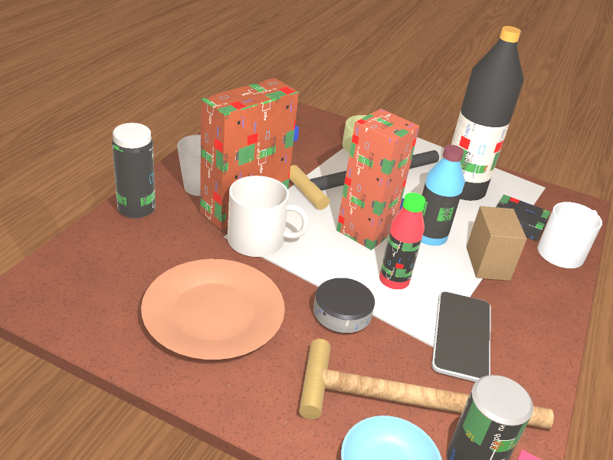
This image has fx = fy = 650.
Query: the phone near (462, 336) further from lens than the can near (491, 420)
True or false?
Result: true
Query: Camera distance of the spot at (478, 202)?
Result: about 47.8 inches
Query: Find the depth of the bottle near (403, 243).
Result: about 37.1 inches
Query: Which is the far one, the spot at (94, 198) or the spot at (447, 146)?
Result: the spot at (94, 198)
